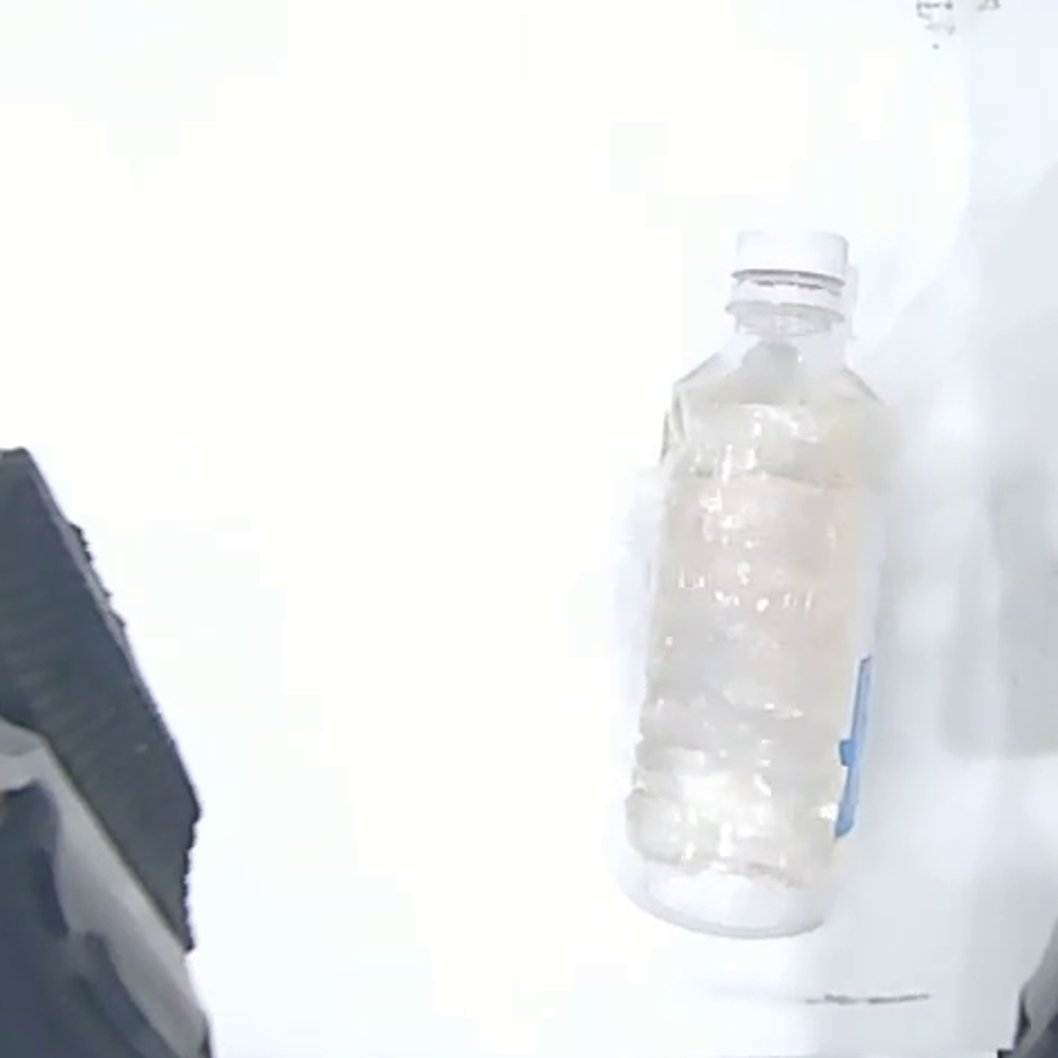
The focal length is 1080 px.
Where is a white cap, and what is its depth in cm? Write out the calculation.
Location: (760, 254)
Edge pixels: (736, 247), (848, 262)
Size in the image = √((848 - 736)² + (262 - 247)²) = 113 px
Physical size ≈ 3.2 cm
Depth = focal length × physical size / size in the image = 1080 × 3.2 / 113 = 30.6 cm
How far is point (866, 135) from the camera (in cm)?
31.1
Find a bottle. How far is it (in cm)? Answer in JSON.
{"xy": [769, 532], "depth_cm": 27.0}
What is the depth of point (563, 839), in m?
0.331
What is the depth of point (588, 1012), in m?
0.333
